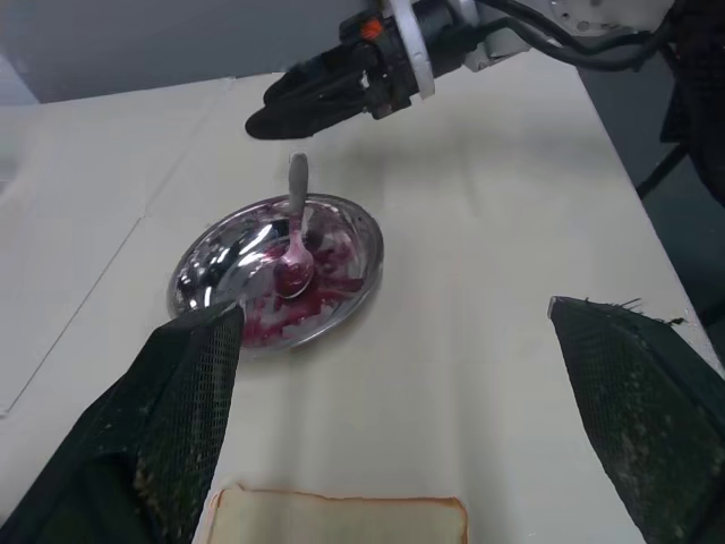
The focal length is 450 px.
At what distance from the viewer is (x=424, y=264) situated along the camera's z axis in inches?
11.36

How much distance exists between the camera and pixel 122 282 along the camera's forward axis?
13.29 inches

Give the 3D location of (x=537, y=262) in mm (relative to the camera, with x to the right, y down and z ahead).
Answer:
(106, -7, 273)

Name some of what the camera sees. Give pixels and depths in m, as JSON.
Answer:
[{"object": "spoon", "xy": [297, 232], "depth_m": 0.309}]

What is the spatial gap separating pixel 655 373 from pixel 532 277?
0.689 feet

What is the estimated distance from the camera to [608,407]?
77 mm

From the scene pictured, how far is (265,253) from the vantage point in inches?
12.33

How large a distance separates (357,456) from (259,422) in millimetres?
57

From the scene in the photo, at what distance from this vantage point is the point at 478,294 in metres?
0.264

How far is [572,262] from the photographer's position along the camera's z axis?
268 millimetres

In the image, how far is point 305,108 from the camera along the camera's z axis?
0.268 meters

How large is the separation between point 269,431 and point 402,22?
0.755ft

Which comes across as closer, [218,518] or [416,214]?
[218,518]

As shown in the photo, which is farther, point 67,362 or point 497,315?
point 67,362

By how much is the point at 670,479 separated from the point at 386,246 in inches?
9.77

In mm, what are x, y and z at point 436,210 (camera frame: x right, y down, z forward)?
(52, -46, 323)

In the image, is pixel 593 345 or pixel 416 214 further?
pixel 416 214

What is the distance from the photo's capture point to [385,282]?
0.284 meters
